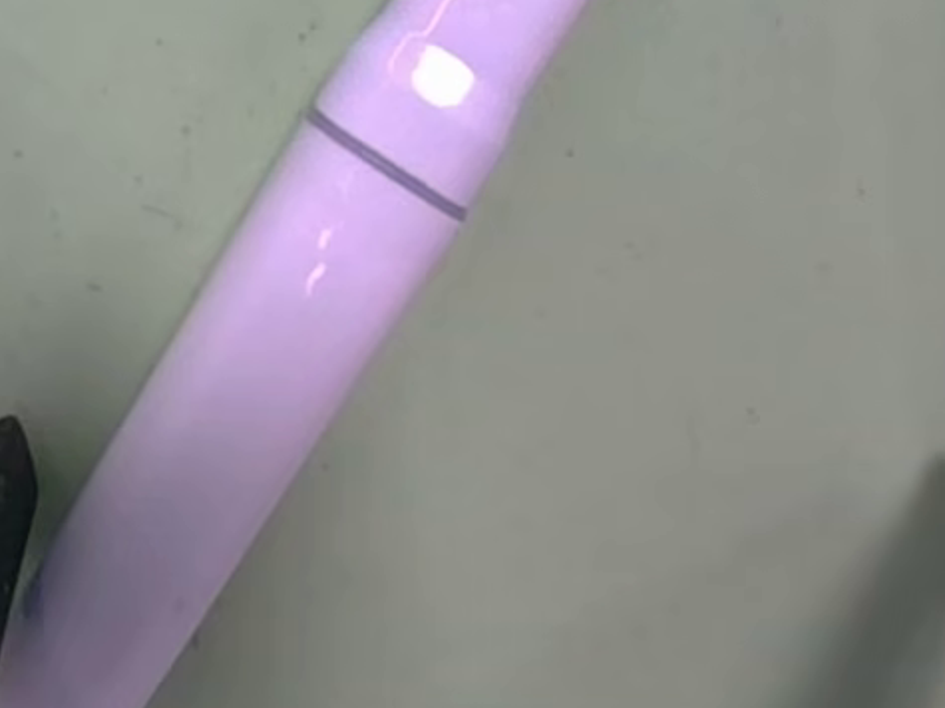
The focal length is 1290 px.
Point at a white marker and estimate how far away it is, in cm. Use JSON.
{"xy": [327, 251], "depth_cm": 10.7}
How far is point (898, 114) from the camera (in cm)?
12.1
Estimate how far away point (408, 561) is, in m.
0.135
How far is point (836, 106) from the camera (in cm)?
12.1
